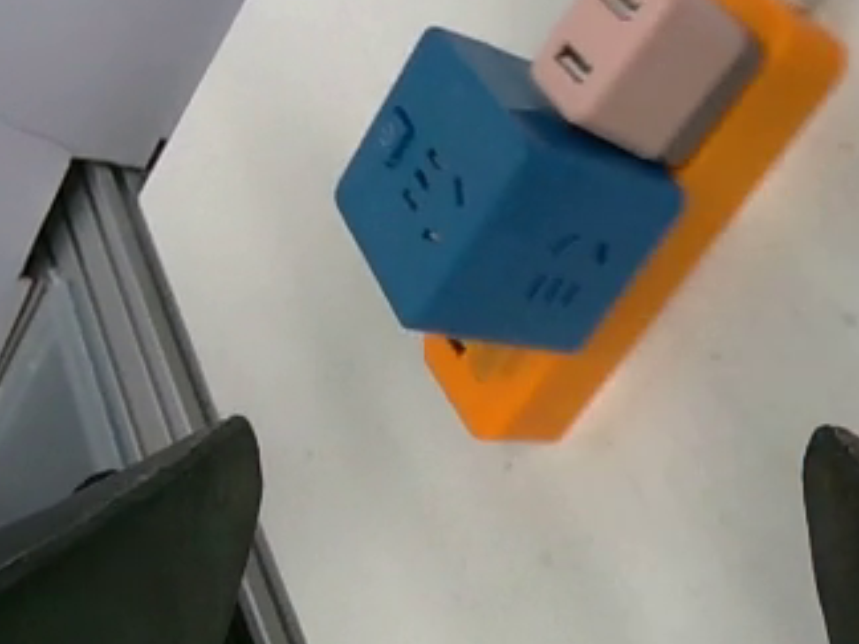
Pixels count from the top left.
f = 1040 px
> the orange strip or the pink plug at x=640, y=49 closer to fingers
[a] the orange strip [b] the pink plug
b
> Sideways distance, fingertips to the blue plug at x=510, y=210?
left 0.9 cm
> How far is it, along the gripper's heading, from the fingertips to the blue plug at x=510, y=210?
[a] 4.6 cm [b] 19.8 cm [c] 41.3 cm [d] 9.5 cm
d
